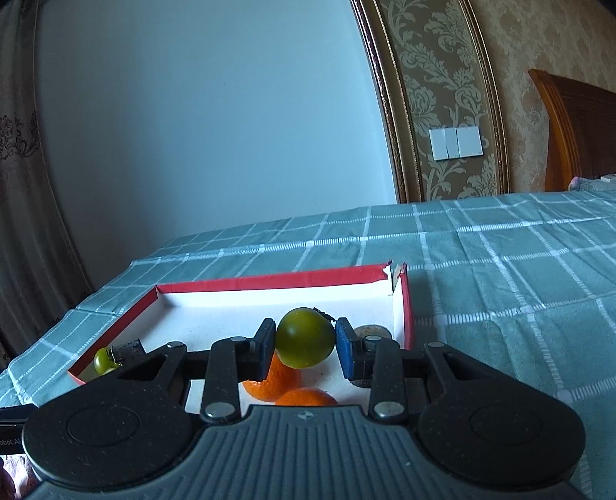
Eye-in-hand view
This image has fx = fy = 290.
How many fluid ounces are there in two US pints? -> There are 32 US fluid ounces in two US pints.
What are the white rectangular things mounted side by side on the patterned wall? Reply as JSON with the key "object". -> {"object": "wall switch plates"}
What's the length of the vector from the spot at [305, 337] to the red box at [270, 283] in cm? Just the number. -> 19.6
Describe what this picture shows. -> A black gripper holds a round green fruit in front of a red-rimmed box with a white inside and orange fruit in it, on a teal checked cloth in a room with patterned wallpaper.
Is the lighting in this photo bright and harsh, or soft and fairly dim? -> Soft and fairly dim
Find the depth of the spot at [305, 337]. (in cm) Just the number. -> 12.4
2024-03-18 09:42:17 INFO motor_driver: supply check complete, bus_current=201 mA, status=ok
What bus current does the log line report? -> 201 mA
